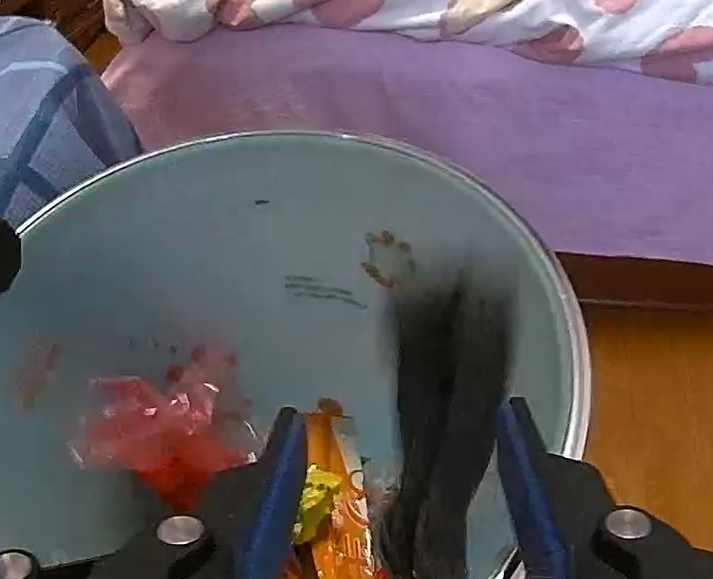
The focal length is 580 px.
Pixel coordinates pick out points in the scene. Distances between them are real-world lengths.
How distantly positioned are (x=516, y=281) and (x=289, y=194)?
11.6 cm

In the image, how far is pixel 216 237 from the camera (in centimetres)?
26.9

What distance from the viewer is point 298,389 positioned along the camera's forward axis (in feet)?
1.09

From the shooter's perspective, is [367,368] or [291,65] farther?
[291,65]

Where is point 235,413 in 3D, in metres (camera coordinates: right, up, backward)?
(-0.072, -0.074, -0.338)

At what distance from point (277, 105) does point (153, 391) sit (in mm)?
524

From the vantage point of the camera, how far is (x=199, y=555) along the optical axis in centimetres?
7.6

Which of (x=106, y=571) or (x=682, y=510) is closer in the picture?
(x=106, y=571)

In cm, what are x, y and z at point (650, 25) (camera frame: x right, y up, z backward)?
(33.1, 30.1, -55.5)

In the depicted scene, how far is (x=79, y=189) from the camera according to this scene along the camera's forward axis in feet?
0.73

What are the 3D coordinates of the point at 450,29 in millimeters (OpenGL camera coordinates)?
(104, 297, -618)

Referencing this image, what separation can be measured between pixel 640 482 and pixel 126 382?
27.02 inches

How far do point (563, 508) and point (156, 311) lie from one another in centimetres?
23.6

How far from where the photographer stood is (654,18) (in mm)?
551

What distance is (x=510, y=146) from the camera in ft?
2.30

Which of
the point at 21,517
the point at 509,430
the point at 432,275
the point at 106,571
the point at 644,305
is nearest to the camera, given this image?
the point at 106,571

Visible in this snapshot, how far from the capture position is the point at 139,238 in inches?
9.83

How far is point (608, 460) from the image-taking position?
0.73 m

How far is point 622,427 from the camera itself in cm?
75.9

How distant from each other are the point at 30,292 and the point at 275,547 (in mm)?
179

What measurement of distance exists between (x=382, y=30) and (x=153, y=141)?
0.38 metres

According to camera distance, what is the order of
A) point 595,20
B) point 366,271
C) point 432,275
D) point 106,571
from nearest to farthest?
point 106,571 < point 432,275 < point 366,271 < point 595,20

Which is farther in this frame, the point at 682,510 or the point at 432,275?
the point at 682,510
